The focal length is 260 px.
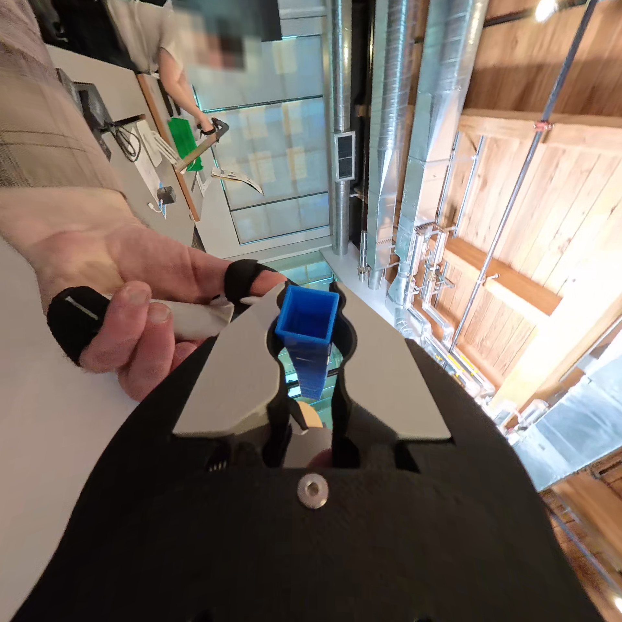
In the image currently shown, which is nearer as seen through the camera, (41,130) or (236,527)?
(236,527)

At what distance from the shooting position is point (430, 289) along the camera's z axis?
333.8cm

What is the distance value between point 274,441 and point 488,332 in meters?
3.58

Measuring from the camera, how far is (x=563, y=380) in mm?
2051

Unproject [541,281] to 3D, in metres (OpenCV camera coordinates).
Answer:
(2.127, -0.274, 2.412)

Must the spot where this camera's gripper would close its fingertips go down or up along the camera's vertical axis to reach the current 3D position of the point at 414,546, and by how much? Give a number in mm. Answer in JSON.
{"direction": "down", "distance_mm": 54}

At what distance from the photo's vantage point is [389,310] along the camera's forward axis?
13.373 feet

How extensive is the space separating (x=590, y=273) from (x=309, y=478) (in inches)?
89.14

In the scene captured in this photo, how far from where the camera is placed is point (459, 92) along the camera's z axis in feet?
7.22

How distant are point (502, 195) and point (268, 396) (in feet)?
10.89

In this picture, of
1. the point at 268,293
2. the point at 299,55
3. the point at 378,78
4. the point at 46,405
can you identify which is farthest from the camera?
the point at 299,55

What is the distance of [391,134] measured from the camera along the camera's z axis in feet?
9.70

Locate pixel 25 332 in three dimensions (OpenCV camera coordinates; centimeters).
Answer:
(-32.8, 2.5, 30.0)

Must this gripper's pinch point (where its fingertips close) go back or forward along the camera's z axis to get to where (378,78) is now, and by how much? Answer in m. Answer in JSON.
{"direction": "forward", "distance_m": 2.608}

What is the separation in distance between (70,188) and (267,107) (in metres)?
5.21

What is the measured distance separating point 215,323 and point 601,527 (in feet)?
11.47

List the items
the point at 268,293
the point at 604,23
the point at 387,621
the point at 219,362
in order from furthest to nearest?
1. the point at 604,23
2. the point at 268,293
3. the point at 219,362
4. the point at 387,621

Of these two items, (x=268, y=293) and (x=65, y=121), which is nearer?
(x=268, y=293)

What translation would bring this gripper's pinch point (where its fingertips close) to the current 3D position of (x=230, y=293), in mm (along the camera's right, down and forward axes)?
(-66, 0, 62)

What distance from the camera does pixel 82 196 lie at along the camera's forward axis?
16.2cm

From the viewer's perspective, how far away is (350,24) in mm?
3364

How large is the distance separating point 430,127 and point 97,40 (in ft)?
8.12

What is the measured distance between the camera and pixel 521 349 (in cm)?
278.7

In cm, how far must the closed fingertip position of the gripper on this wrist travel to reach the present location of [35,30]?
23.8

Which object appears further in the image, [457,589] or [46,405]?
[46,405]

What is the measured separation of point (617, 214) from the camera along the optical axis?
5.916 feet

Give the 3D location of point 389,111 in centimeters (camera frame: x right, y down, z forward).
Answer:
(84.7, -216.3, 282.7)
